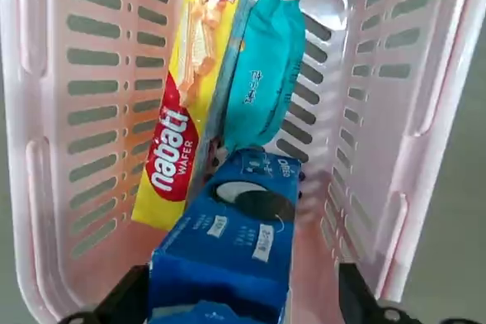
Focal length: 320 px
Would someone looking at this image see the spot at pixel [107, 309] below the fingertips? Yes.
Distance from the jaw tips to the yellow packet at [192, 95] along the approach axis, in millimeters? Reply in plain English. Measured along the approach axis, the fingertips are short of the yellow packet at [192, 95] by 49 mm.
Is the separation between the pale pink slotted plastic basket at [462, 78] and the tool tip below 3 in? No.
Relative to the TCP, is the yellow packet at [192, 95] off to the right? No.
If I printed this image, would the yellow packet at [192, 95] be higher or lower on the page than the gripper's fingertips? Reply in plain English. In the image, the yellow packet at [192, 95] appears higher than the gripper's fingertips.
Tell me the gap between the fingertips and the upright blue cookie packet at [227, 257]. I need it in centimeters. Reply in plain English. Straight-line range from the fingertips to the upright blue cookie packet at [227, 257]: 2.2 cm.
